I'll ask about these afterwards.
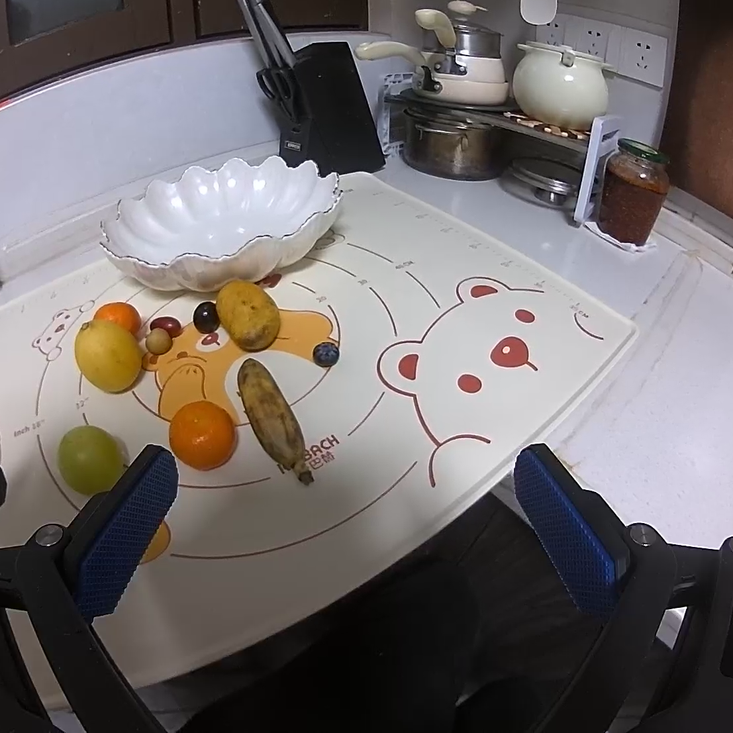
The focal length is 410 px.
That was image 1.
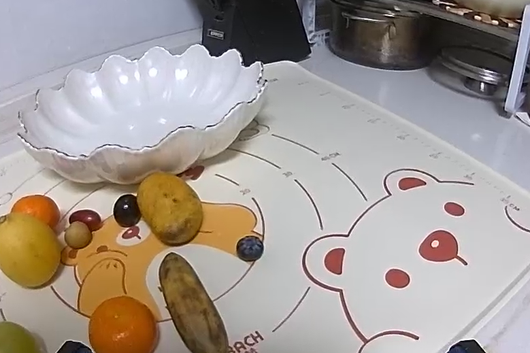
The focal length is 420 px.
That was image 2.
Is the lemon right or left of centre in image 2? left
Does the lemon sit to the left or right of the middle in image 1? left
